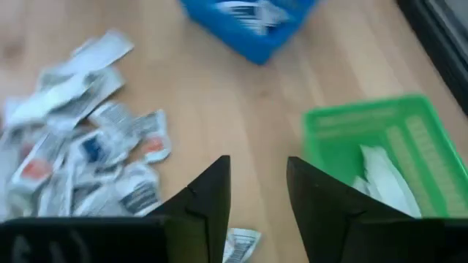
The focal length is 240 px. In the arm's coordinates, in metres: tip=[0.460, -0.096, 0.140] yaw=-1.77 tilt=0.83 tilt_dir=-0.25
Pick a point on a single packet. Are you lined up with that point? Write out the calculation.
Single packet: at (239, 245)
Spot straight below the gripper: (238, 213)
Offset right in the image ≈ 0.000 m
Offset up in the image ≈ -0.027 m
Image right, in the arm's axes = (cos(yaw), sin(yaw)) = (cos(-1.77), sin(-1.77)) = (-0.198, -0.980)
Image up, in the arm's axes = (-sin(yaw), cos(yaw)) = (0.980, -0.198)
Move = offset right * image right + offset up * image up = 0.000 * (-0.198, -0.980) + (-0.027) * (0.980, -0.198) = (-0.026, 0.005) m
Target = tip + move = (0.460, -0.096) + (-0.026, 0.005) = (0.434, -0.091) m
Distance to move = sqrt((-0.026)^2 + 0.005^2) = 0.026 m
Lined up (within 0.02 m)? 0.026 >= 0.02, so no
